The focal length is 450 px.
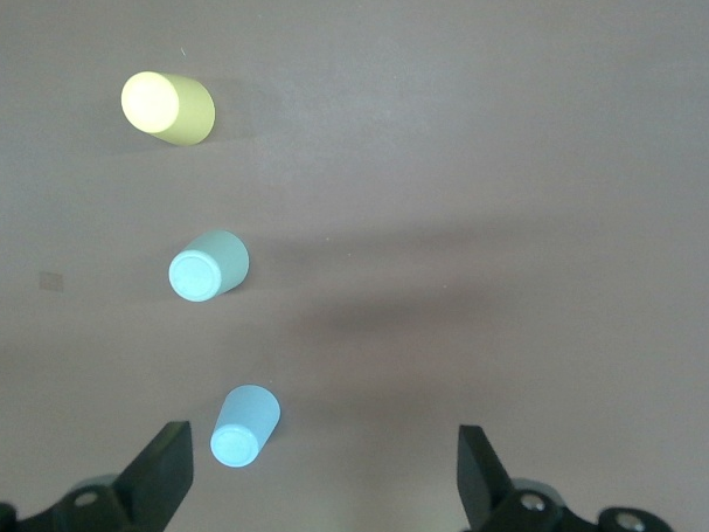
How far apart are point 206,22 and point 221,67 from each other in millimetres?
48

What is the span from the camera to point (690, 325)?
0.56m

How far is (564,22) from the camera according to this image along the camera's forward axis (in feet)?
1.60

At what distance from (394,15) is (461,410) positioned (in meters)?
0.49

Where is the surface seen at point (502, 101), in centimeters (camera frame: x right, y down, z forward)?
(16.7, -18.6, 50.7)

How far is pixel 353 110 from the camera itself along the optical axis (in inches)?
20.22

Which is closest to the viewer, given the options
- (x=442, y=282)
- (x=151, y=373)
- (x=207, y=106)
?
(x=207, y=106)

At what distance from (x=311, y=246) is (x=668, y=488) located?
1.956 feet

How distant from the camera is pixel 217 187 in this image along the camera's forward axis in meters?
0.54

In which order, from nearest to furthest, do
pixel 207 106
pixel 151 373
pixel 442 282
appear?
pixel 207 106 → pixel 442 282 → pixel 151 373

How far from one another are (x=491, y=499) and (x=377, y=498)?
0.58m

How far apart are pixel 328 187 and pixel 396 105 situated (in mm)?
120

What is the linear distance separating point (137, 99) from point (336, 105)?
8.10 inches

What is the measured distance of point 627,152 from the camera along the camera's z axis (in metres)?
0.52

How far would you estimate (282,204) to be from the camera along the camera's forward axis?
1.770 ft

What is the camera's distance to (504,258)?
0.55 m

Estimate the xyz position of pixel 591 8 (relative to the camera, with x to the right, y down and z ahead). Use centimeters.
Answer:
(25.7, -27.8, 48.5)

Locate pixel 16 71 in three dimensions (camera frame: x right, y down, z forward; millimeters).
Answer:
(-383, -220, 515)

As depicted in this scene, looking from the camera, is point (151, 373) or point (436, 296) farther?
point (151, 373)

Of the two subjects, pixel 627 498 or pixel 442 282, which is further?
pixel 627 498

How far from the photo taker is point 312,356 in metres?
0.58

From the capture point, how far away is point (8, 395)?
60.8 centimetres
